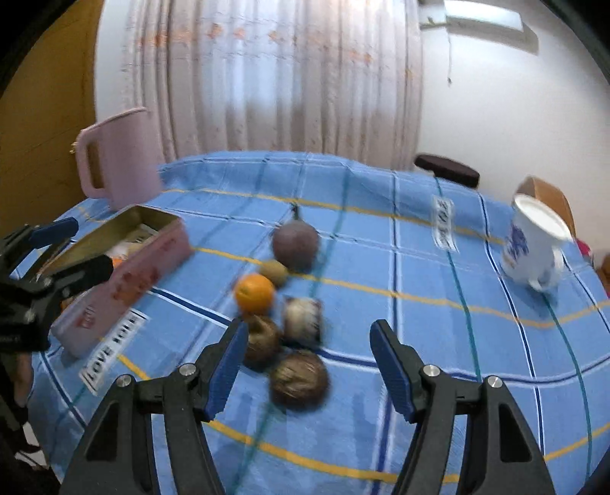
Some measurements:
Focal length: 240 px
How far does the camera sit from the surface at (248, 142), in cm? Leave out the unit.
Answer:
114.3
Is the surface at (186, 79) set back farther from the camera than the surface at (338, 455)? (Y/N)
Answer:
Y
Is the surface at (413, 165) out past 400 cm from the camera? (Y/N)
Answer:
N
Depth check: is the surface at (273, 97) in front of the surface at (498, 168) from the camera's point of view? (Y/N)
Answer:
Y
What's the distance to the surface at (291, 369) from the camera position, in cm? Leave out the unit.
Answer:
13.1
In the actual world, the surface at (338, 455) is how far from the surface at (413, 165), in cm? Leave out the unit.
Answer:
257.8
how far away is the surface at (498, 168) from the surface at (273, 97)
(Unit: cm) Leave out the unit.
Answer:
207.1
How distant is the surface at (291, 369) from the surface at (248, 142), in cm? Leave out the unit.
Answer:
128.3
